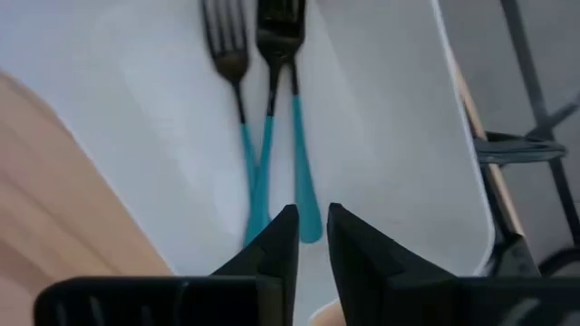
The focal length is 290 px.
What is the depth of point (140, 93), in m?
0.16
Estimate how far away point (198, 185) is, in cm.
17.5
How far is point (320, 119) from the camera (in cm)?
18.4
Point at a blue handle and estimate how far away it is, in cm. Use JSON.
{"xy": [309, 212], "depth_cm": 19.3}
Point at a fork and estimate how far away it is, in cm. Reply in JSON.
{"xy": [278, 44], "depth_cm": 16.1}
